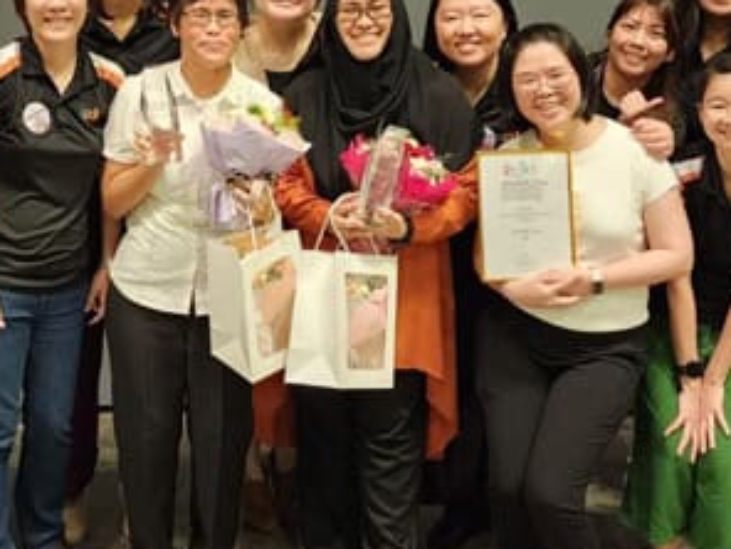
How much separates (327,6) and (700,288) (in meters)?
1.14

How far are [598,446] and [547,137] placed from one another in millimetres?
733

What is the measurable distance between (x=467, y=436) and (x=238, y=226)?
1015mm

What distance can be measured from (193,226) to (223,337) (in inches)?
11.0

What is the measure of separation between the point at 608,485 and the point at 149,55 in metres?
2.19

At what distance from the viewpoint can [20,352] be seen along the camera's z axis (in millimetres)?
3203

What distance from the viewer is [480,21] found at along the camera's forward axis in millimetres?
3225

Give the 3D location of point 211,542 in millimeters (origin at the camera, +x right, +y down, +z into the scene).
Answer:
(-400, 695, 3361)

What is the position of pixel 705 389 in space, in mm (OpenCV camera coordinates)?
(829, 282, 3224)

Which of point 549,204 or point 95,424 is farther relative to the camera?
point 95,424

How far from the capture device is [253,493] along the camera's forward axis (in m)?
3.94

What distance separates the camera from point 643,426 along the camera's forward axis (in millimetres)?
3336

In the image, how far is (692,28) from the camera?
3439 millimetres

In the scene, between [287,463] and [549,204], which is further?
[287,463]

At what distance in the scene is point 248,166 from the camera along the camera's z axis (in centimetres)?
296

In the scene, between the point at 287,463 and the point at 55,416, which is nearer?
the point at 55,416

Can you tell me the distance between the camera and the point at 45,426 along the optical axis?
332 cm

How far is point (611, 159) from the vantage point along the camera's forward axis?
3.05m

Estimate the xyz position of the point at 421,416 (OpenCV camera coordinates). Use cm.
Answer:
(14, 36, 331)

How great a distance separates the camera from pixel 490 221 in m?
3.01

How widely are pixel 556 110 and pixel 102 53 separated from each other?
117 cm
